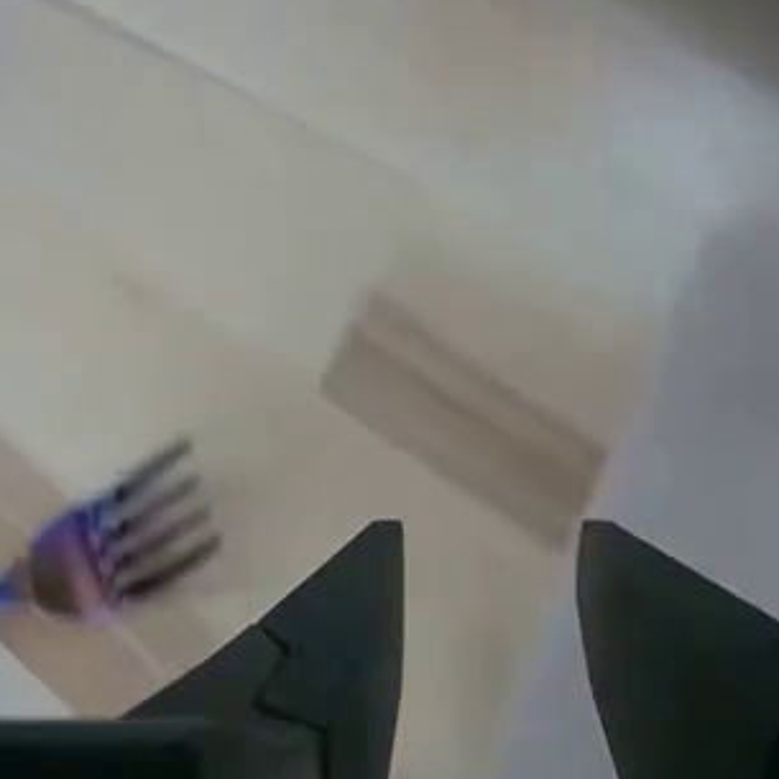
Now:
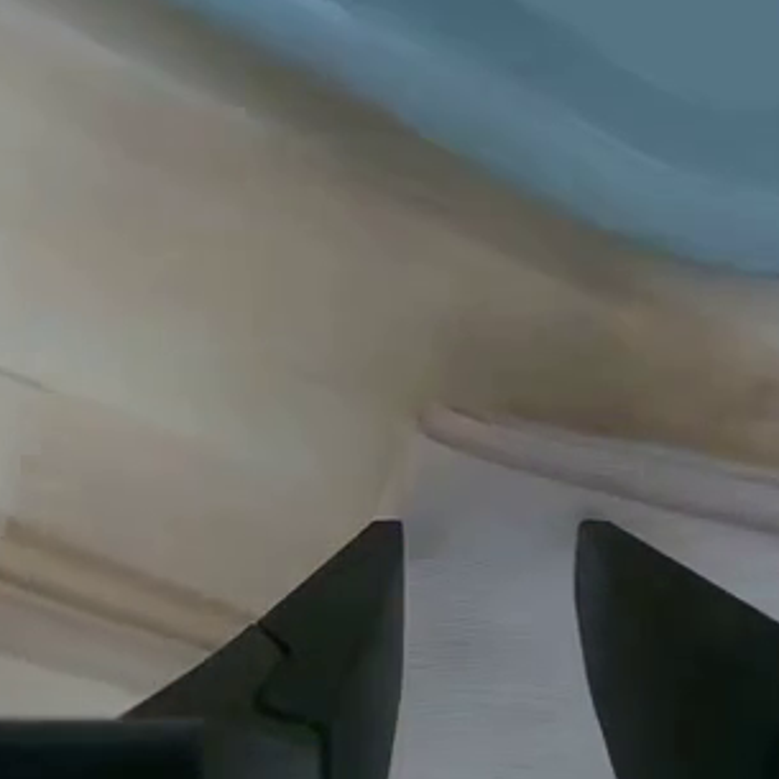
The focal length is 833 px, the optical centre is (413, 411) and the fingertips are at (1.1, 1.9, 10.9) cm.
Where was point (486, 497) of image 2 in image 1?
[751, 322]
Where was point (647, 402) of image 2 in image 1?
out of view
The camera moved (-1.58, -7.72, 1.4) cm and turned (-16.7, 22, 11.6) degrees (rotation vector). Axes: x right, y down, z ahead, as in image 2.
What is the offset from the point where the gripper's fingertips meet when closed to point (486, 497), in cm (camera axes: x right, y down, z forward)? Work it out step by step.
In image 1: (751, 322)
Lens distortion: small
With the camera's turn undone = (751, 322) rotated by (16.7, -22, -11.6) degrees = (378, 40)
Shift in y = 40 - 497 = -457 px
Pixels from centre = 40 - 411 = -371 px
Depth = (focal length × move down - pixels from centre × move ahead) / shift = (833 × (-7.72) - (-371) × 1.4) / (-457) = (-6430.76 - (-519.4)) / (-457) = -5911.36 / (-457) = 12.9 cm
Right of the camera = (x - centre x) × depth / focal length = (486 - 413) × 12.9 / 833 = 1.1 cm
Down from the camera = (y - centre y) × depth / focal length = (497 - 411) × 12.9 / 833 = 1.3 cm
Offset = (right, down, depth) - fingertips = (1.1, 1.3, 12.9) - (1.1, 1.9, 10.9) = (0.0, -0.6, 2.0) cm
Would the fingertips close on that exact spot? no
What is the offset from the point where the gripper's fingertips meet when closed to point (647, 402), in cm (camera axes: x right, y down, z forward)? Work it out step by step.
In image 1: out of view, so can't triangulate
Estimated depth ≈ 12.7 cm
Right of the camera = (x - centre x) × depth / focal length = (647 - 413) × 12.7 / 833 = 3.6 cm
Down from the camera = (y - centre y) × depth / focal length = (402 - 411) × 12.7 / 833 = -0.1 cm
Offset = (right, down, depth) - fingertips = (3.6, -0.1, 12.7) - (1.1, 1.9, 10.9) = (2.5, -2.0, 1.8) cm
Would the fingertips close on that exact spot? no
